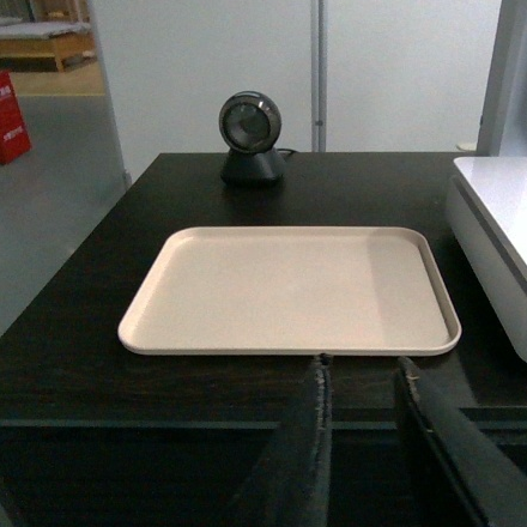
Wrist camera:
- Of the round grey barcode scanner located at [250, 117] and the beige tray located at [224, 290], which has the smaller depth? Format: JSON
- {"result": "beige tray"}
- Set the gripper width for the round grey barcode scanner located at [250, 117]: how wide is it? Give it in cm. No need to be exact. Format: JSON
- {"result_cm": 8}
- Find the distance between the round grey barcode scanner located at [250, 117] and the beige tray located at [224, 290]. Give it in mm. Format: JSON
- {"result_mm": 313}
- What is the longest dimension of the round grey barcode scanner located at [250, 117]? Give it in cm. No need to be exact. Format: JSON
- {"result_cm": 14}
